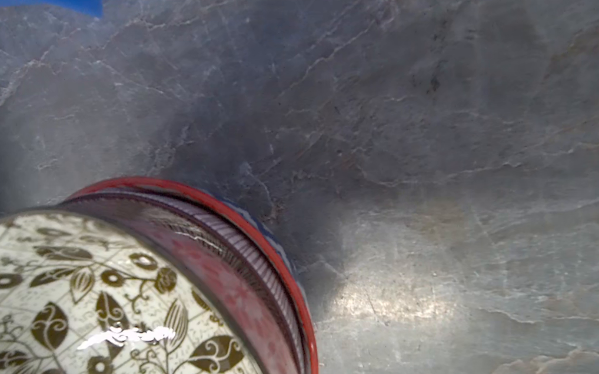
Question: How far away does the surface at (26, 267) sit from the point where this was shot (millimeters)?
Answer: 120mm.

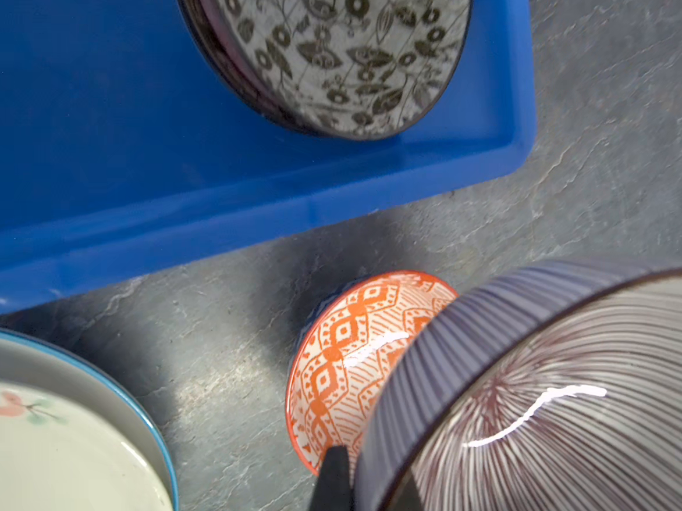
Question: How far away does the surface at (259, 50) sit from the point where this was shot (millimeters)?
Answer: 158mm.

